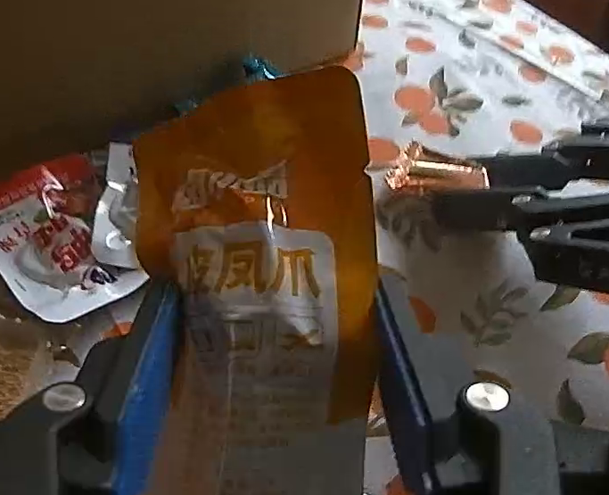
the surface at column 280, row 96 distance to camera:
116 mm
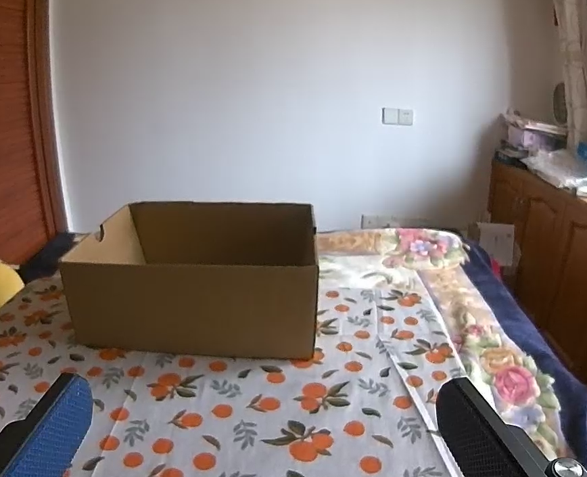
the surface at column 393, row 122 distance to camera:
2158 mm
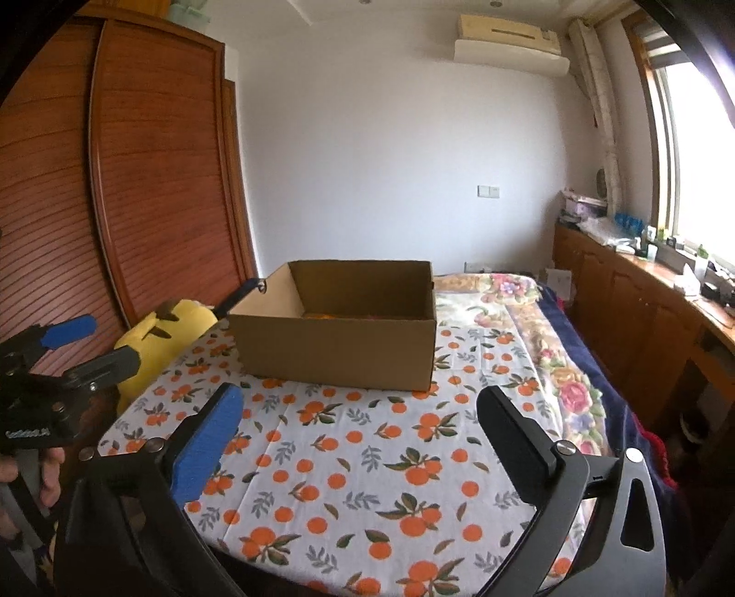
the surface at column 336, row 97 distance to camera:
1720 mm
